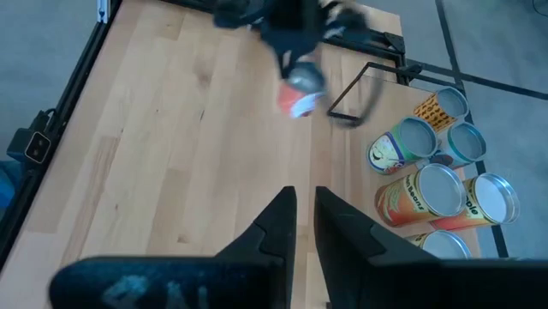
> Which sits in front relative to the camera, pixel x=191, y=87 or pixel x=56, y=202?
Pixel x=56, y=202
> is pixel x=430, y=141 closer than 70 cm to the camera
Yes
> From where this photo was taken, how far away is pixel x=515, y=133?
About 214.2 cm
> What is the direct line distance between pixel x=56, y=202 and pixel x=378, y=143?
About 53.8 cm
